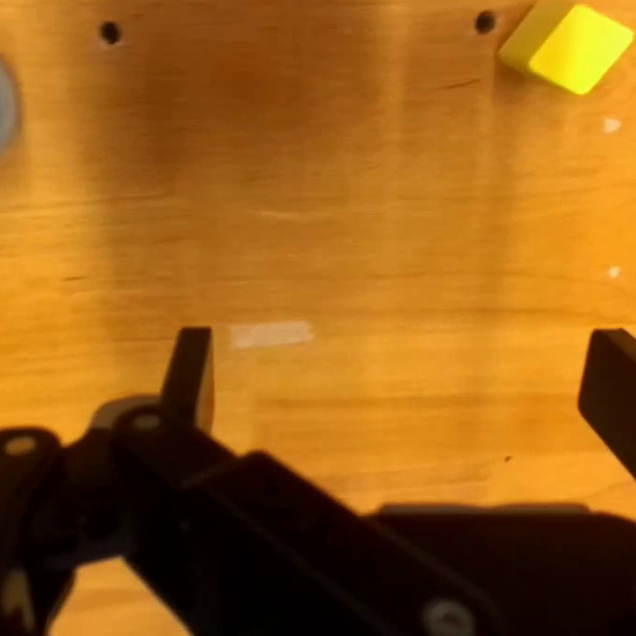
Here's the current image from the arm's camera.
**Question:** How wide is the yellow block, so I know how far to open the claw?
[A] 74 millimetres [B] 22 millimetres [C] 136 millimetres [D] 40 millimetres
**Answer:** D

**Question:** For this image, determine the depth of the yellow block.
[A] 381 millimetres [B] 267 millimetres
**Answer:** B

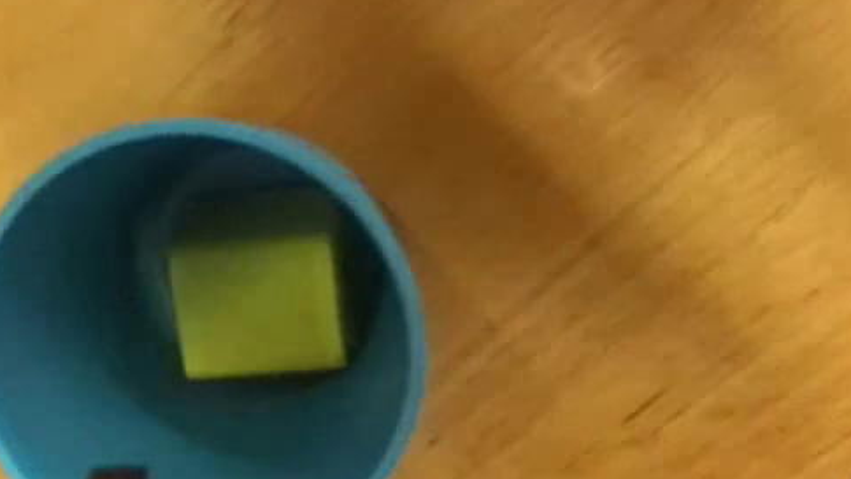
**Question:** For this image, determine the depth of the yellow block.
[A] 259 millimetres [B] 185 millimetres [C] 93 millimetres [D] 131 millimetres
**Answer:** A

